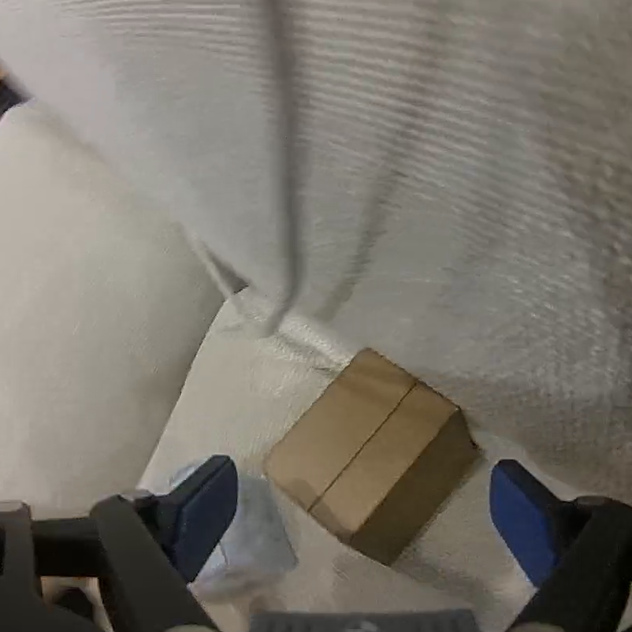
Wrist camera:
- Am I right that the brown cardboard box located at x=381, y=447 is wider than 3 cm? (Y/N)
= Y.
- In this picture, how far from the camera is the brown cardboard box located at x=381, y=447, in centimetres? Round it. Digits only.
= 23
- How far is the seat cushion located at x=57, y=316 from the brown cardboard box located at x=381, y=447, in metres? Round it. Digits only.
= 0.28
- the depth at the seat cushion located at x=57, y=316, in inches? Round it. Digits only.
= 15
